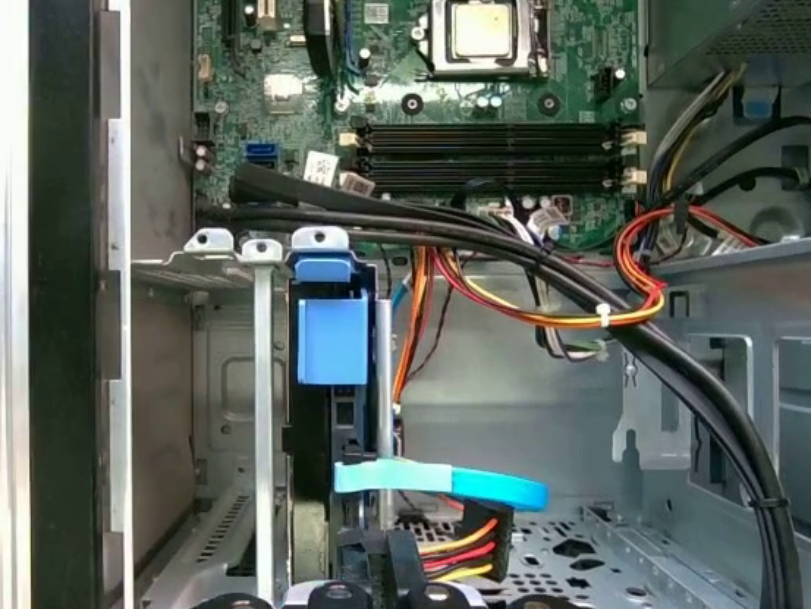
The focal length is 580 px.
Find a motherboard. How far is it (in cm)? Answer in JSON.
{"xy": [418, 82], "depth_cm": 31.7}
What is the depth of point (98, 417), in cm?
16.3
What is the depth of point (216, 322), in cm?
33.2
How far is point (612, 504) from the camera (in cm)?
33.0
